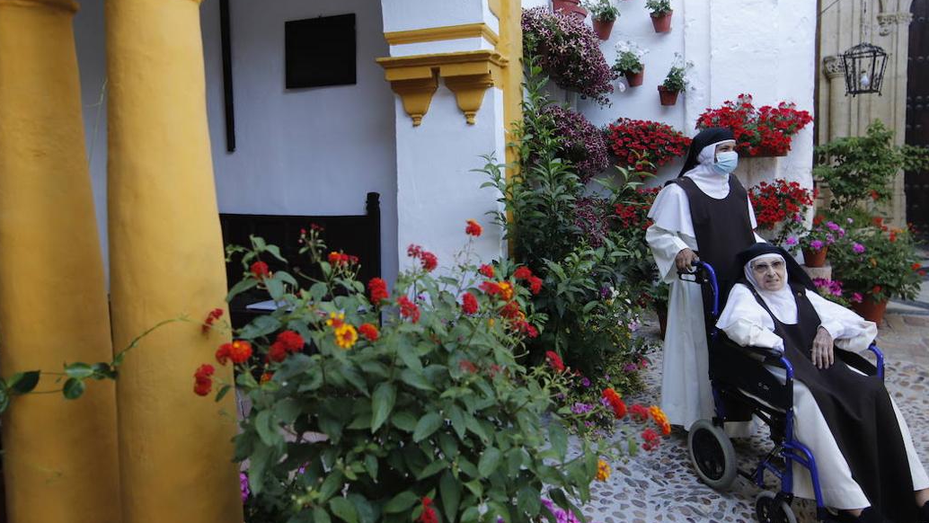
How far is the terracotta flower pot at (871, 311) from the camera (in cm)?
508.6
